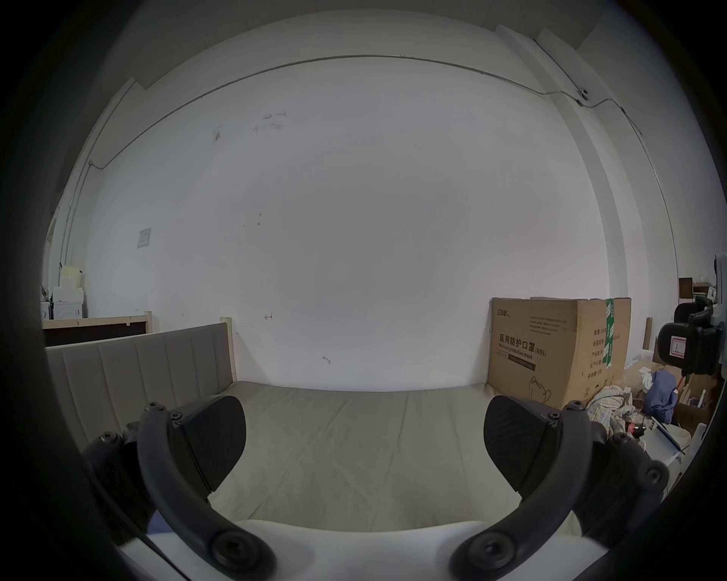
[INFO] estimated depth of pixel (309, 224): 44.1in.
[INFO] pixel (353, 372) depth: 42.9in.
[INFO] estimated 3D distance, pixel (255, 296) to pixel (353, 372): 27.2in.
[INFO] pixel (446, 277) z-depth: 42.9in.
[INFO] depth at pixel (255, 296): 44.0in.
[INFO] camera-to-pixel (452, 375) distance: 42.3in.
